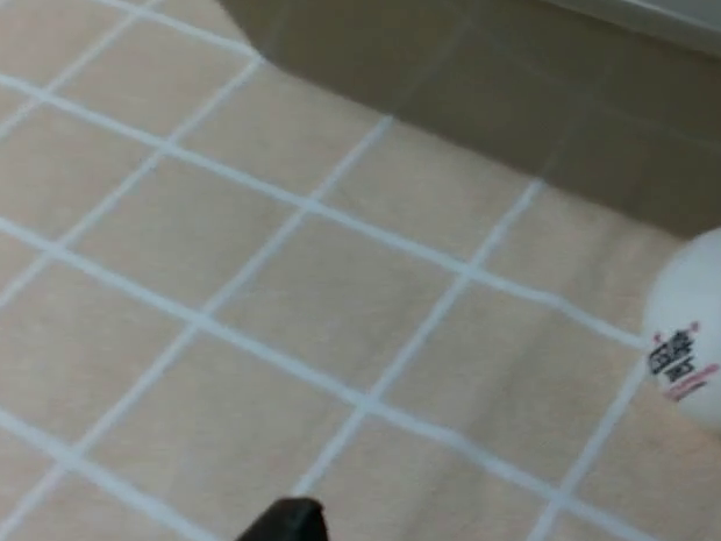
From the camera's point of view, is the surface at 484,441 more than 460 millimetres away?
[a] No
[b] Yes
a
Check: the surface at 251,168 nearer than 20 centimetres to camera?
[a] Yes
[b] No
b
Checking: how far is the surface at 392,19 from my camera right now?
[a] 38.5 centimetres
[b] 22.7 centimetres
b
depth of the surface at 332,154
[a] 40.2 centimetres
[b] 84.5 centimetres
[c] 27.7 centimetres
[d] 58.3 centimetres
c
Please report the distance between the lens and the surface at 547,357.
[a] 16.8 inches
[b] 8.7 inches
b
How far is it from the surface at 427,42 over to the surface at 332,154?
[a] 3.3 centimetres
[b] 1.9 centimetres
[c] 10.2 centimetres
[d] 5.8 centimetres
d
